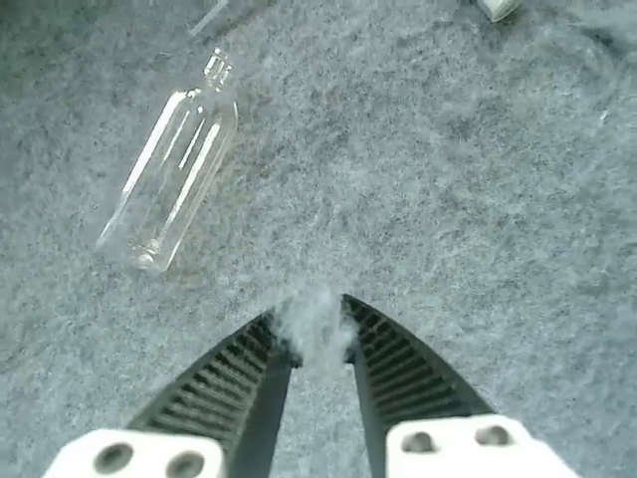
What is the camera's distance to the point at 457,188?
0.214 m

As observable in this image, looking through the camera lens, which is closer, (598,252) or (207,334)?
(598,252)

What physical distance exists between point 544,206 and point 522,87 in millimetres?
57

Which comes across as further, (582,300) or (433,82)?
(433,82)

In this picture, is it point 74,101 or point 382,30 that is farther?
point 74,101

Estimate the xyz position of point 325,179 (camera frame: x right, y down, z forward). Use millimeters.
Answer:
(3, -31, 229)

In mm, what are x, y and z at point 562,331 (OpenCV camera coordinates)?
(108, 40, 201)

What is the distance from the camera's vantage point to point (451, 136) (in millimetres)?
217

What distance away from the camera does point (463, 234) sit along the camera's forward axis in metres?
0.212

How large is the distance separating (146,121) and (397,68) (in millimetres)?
141

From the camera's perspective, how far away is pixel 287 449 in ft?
0.736

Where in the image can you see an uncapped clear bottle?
(170, 179)

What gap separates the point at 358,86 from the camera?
0.750ft

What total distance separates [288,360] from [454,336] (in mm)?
116

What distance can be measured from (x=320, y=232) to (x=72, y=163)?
0.512 feet

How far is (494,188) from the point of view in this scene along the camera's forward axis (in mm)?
211

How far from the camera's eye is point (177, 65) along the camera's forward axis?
25.4 centimetres

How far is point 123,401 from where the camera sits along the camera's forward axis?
24.6cm
